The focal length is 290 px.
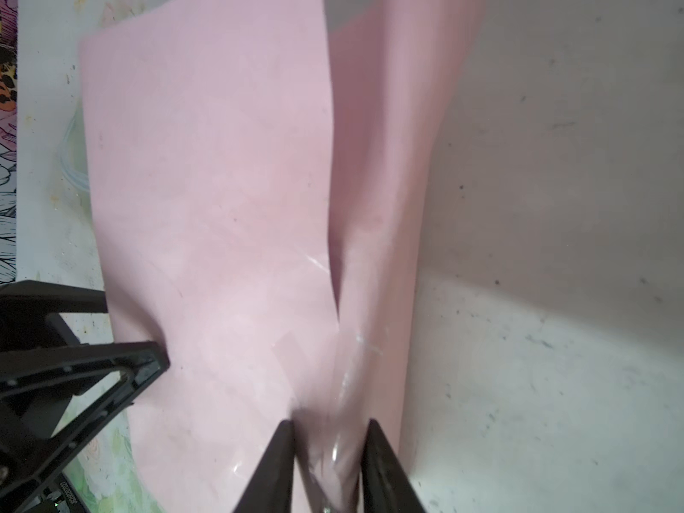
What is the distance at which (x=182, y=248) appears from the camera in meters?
0.094

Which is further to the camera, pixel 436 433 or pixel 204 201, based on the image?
pixel 436 433

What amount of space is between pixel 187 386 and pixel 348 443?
0.245 feet

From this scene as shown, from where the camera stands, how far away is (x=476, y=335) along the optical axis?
0.141 metres

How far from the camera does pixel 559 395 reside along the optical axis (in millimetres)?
126

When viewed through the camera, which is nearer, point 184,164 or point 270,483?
point 270,483

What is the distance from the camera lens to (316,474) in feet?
0.261

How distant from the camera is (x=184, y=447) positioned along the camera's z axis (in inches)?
4.94

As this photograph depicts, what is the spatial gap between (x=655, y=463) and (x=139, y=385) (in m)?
0.207

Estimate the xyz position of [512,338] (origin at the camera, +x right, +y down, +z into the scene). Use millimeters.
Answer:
(78, 36, 134)

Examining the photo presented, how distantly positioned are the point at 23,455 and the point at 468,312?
0.660 feet

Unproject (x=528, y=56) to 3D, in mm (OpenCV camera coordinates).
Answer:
(79, -79, 131)

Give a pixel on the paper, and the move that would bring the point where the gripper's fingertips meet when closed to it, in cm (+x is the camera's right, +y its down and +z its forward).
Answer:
(214, 200), offset (-3.2, -7.1, -0.6)

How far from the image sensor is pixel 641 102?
0.379ft

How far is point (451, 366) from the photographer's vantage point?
0.146m

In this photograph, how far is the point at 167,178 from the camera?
0.085 metres

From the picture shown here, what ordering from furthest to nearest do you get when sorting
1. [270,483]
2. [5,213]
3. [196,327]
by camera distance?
[5,213], [196,327], [270,483]
